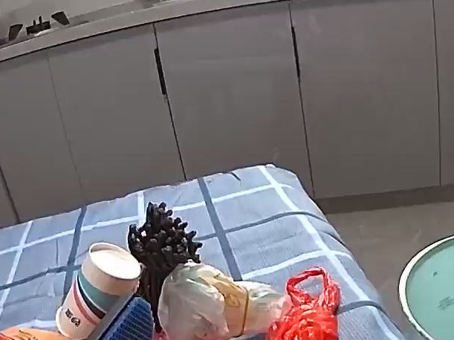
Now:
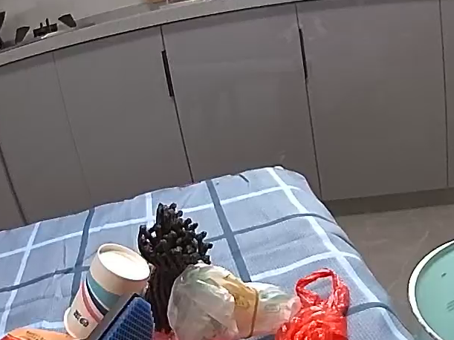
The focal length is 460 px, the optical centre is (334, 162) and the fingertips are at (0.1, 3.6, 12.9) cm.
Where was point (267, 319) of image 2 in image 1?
[258, 318]
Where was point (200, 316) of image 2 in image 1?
[191, 315]
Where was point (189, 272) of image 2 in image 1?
[179, 271]
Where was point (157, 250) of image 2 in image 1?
[148, 249]
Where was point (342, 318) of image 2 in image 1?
[333, 316]
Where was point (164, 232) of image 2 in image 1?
[154, 231]
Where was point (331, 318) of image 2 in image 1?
[321, 317]
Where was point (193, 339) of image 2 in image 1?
[184, 338]
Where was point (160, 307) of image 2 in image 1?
[154, 307]
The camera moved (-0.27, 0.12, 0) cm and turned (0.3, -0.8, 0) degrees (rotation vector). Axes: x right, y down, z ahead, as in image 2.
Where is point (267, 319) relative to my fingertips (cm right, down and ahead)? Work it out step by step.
Match in image 1: (258, 318)
Lens distortion: small
Corrected for the turn = (258, 318) rotated by (-0.3, 0.8, 0) degrees = (264, 320)
Shift in x = 264 - 267 = -3 px, too small to triangulate
Depth by eye ~ 36.6 cm
Right of the camera ~ -5.6 cm
Down from the camera ~ 13.2 cm
From the fingertips = (right, down, depth) - fingertips = (-5.6, 13.2, 36.6) - (0.1, 3.6, 12.9) = (-5.7, 9.6, 23.7) cm
Between the fingers? no
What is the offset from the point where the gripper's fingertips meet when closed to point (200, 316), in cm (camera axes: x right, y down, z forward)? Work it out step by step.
Match in image 1: (191, 315)
Lens distortion: too large to triangulate
Depth by eye ~ 29.1 cm
Right of the camera ~ -9.1 cm
Down from the camera ~ 10.5 cm
From the fingertips = (right, down, depth) - fingertips = (-9.1, 10.5, 29.1) - (0.1, 3.6, 12.9) = (-9.2, 6.9, 16.2) cm
Between the fingers? no
